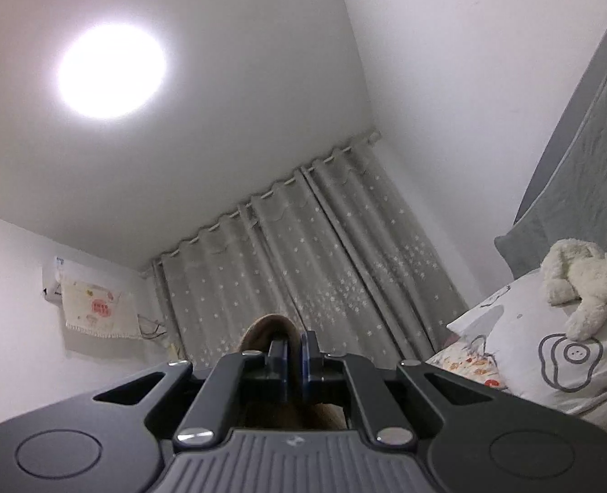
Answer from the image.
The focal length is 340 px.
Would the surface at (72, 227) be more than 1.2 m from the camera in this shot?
yes
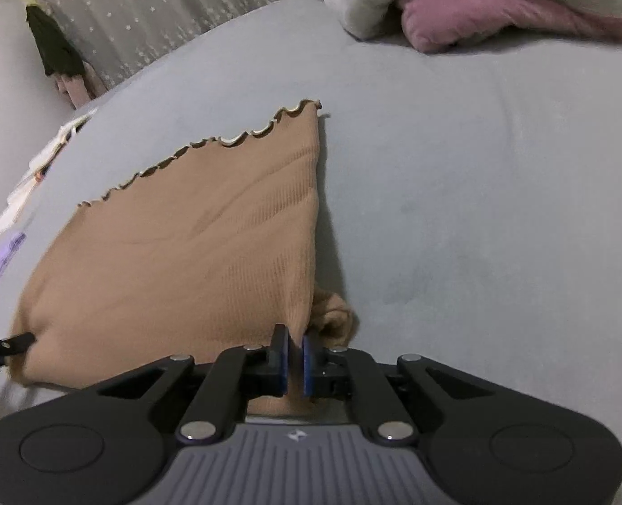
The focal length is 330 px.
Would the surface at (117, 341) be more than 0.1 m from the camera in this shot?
yes
